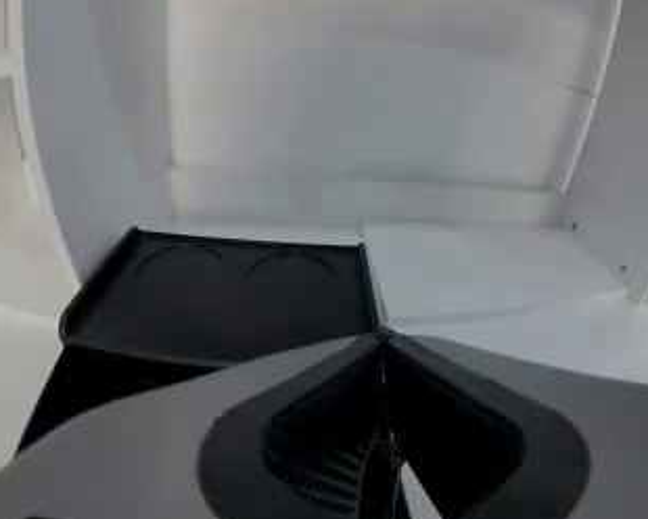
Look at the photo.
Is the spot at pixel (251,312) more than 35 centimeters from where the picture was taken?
Nope.
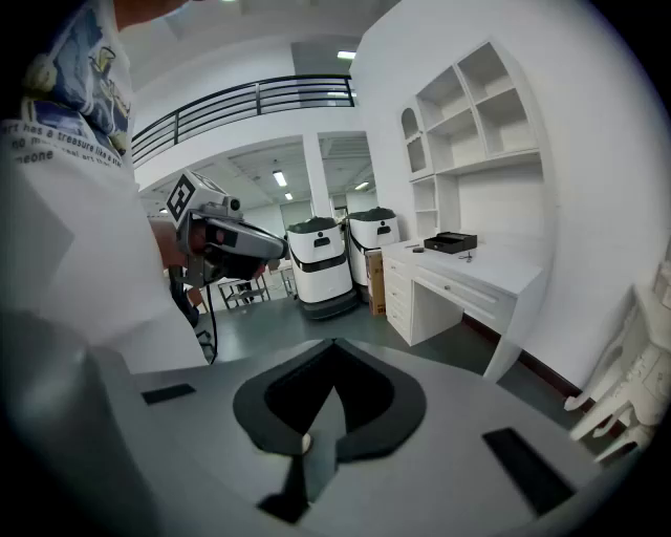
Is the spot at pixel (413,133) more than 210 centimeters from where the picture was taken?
Nope.
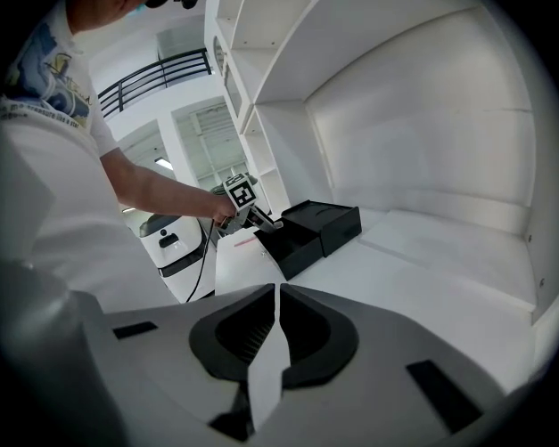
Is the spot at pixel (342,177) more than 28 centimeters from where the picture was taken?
Yep.
